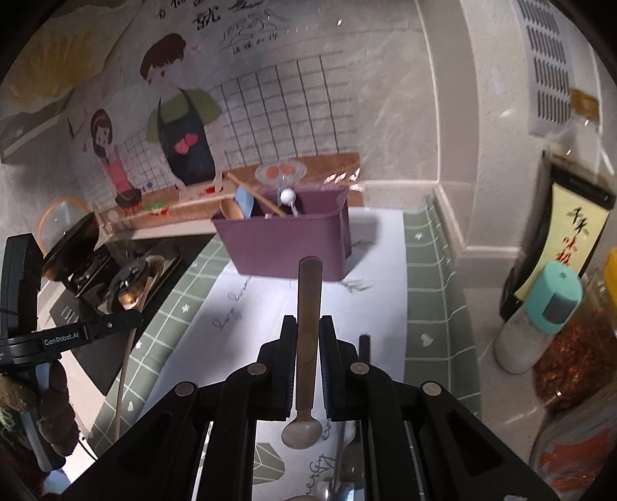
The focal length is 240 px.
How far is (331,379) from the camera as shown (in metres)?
0.074

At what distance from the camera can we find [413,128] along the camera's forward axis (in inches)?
13.05

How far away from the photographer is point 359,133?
1.208ft

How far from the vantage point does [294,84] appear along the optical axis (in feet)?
1.089

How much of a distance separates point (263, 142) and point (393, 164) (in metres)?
0.255

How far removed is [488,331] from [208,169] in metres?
0.614

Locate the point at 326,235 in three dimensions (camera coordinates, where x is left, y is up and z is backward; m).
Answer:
(-0.022, 0.031, -0.276)

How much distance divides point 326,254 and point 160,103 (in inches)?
21.32

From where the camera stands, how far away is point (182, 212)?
0.605m

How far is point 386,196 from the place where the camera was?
0.423 m

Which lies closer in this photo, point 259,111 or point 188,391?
point 188,391

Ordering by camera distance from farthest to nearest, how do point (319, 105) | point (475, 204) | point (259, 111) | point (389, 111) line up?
1. point (259, 111)
2. point (319, 105)
3. point (389, 111)
4. point (475, 204)

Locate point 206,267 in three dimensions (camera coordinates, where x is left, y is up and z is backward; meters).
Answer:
(0.189, -0.010, -0.415)

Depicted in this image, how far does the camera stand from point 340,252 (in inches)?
11.71

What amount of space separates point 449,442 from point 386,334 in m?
0.218

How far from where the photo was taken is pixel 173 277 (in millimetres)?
416

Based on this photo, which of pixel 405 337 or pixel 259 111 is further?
pixel 259 111
